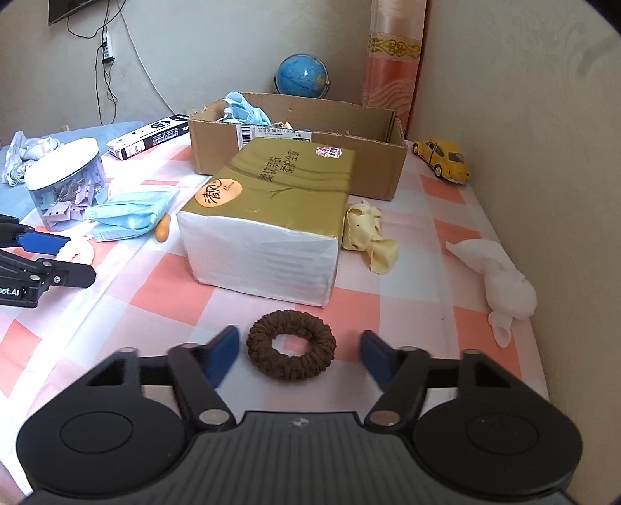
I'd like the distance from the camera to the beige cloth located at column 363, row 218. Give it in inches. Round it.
8in
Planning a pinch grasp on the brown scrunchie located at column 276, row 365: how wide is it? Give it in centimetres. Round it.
5cm
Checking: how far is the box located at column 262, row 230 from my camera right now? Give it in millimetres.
151mm
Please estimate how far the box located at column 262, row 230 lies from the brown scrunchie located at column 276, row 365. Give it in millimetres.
71mm
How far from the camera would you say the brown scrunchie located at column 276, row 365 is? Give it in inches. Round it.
6in
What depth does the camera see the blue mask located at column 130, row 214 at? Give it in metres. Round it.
0.21m
